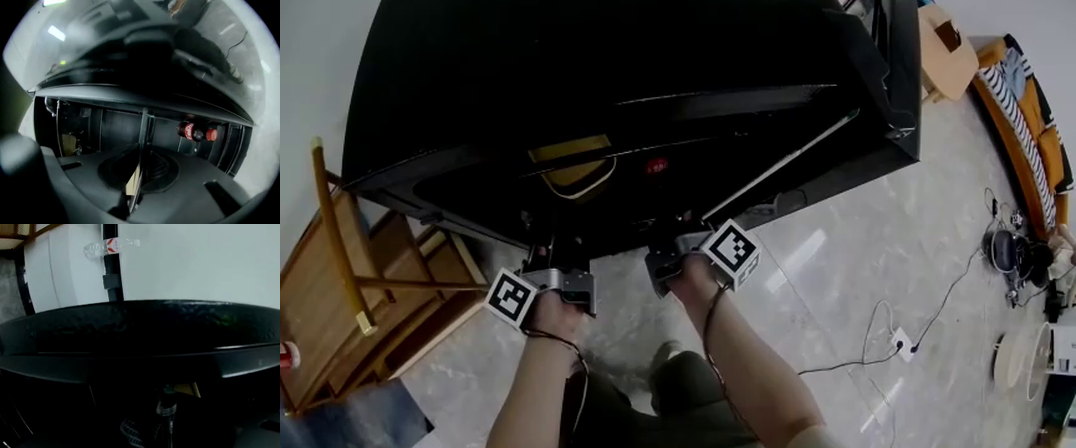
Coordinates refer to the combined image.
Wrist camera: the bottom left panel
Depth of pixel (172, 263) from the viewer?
476mm
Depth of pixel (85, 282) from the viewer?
439mm
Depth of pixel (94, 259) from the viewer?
479mm
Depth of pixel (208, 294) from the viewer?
518mm
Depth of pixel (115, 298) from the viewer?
678mm
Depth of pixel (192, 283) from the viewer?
506mm
